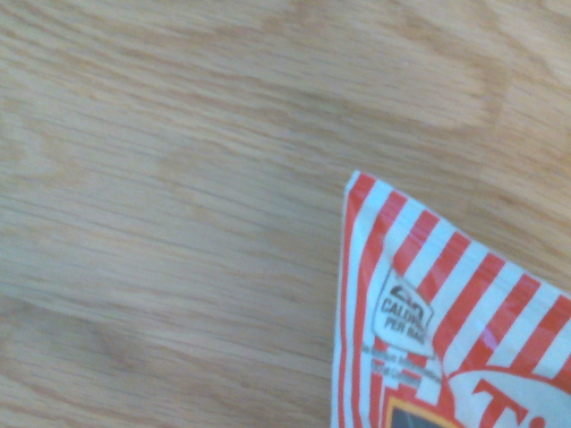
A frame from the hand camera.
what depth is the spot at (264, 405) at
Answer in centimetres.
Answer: 17.3 centimeters.
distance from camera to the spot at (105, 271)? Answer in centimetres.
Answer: 16.8 centimeters.
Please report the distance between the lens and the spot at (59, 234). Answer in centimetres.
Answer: 16.6 centimeters.
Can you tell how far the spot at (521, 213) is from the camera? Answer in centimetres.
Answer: 18.4 centimeters.
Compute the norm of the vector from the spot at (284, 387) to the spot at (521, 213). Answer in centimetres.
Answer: 7.8 centimeters.
